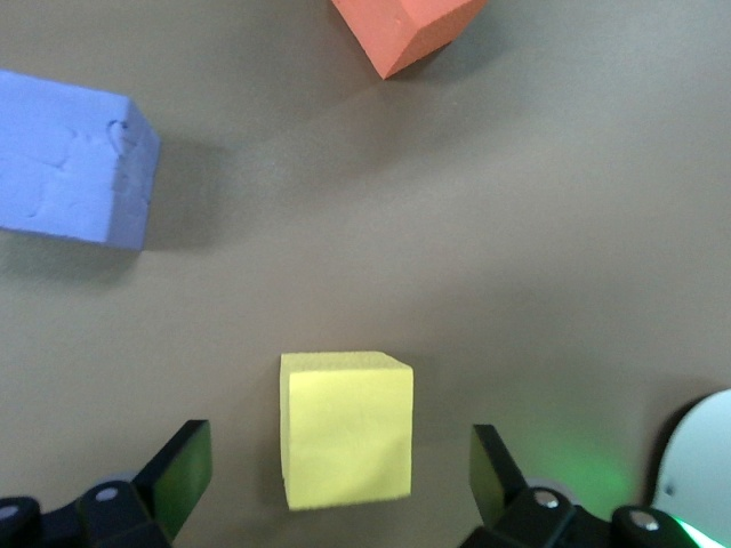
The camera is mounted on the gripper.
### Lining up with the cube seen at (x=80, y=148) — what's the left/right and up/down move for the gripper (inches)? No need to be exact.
Left by 4 inches / up by 4 inches.

